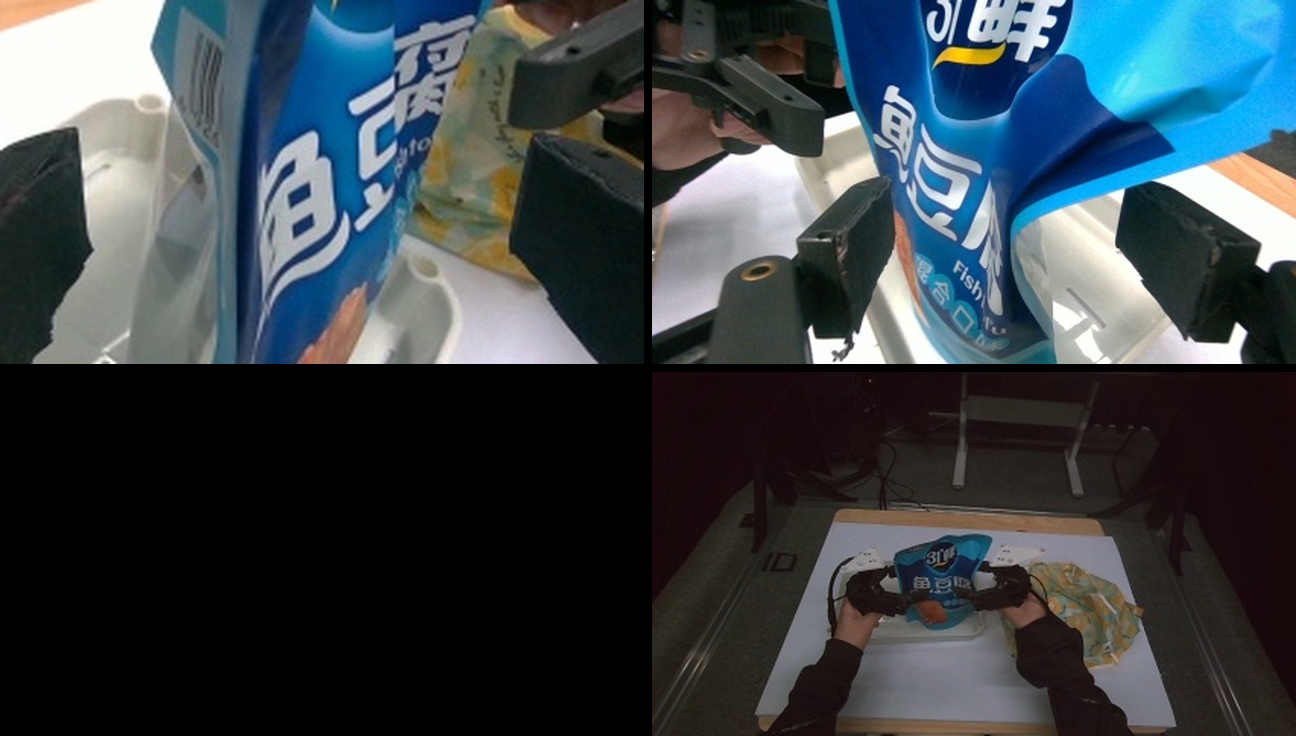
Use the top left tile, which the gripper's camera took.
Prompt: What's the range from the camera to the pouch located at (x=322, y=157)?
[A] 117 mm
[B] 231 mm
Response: A

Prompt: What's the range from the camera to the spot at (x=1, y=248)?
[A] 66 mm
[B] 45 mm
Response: A

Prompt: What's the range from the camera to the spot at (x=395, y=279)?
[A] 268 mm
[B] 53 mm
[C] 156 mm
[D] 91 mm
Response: A

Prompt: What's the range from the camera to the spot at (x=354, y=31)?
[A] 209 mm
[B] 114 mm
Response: B

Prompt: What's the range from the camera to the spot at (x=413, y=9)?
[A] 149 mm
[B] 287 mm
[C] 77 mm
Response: A

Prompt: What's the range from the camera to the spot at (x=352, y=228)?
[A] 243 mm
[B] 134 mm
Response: B

